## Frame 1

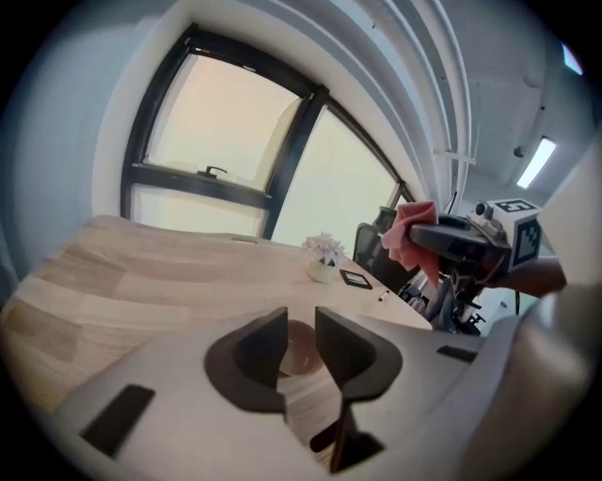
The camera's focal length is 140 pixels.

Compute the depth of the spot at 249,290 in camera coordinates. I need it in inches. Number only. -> 14.3
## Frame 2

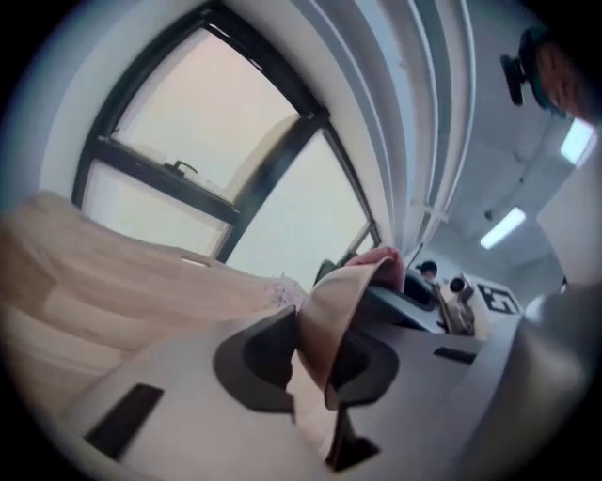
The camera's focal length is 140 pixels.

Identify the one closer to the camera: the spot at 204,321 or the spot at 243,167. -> spot at 204,321
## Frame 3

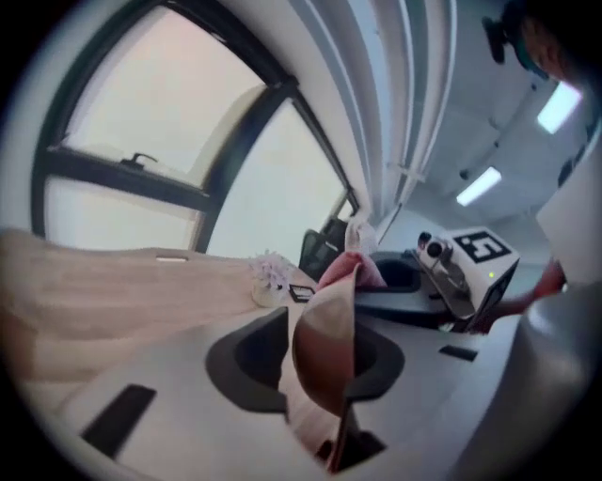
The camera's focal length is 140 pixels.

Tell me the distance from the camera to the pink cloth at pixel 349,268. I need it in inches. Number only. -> 4.1
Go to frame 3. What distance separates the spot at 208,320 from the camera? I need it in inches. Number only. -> 11.6
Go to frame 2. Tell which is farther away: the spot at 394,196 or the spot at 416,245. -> spot at 416,245
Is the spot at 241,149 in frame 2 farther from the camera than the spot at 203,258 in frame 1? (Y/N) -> Y
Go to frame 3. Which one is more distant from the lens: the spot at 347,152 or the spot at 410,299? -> spot at 347,152
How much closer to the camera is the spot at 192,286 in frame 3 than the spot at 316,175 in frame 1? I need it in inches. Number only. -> 27.2
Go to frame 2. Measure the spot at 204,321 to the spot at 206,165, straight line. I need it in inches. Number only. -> 28.4
